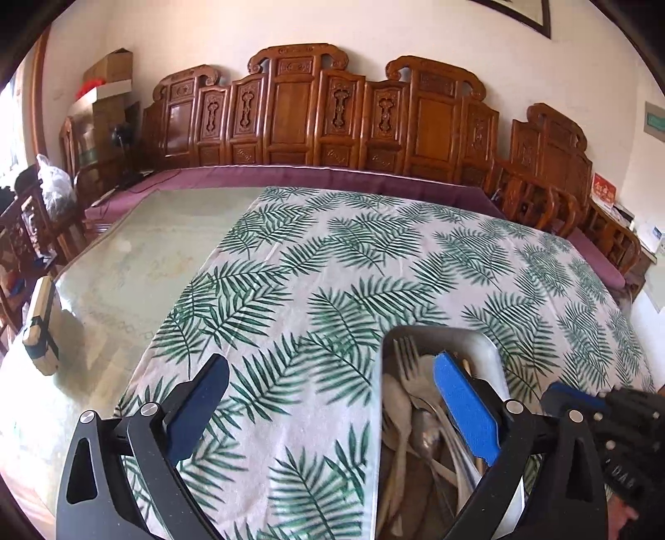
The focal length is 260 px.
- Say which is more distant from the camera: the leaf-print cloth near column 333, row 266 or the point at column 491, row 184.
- I'd go with the point at column 491, row 184.
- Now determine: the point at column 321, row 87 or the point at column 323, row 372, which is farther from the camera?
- The point at column 321, row 87 lies farther out.
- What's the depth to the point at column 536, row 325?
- It's roughly 299 mm from the lens.
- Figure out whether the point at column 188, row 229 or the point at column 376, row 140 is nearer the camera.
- The point at column 188, row 229 sits closer.
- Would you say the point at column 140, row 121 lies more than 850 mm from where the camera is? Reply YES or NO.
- YES
